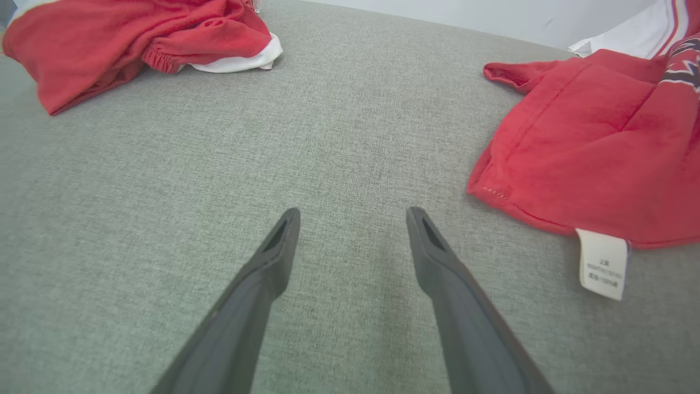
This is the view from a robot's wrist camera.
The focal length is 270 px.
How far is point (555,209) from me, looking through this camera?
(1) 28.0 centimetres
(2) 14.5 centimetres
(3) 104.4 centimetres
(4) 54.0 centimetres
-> 2
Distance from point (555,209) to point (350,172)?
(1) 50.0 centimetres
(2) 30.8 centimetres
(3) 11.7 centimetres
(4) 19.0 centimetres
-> 3
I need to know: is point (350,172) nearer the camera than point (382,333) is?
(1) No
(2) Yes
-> 1
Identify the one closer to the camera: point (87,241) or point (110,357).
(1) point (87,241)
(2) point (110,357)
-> 2
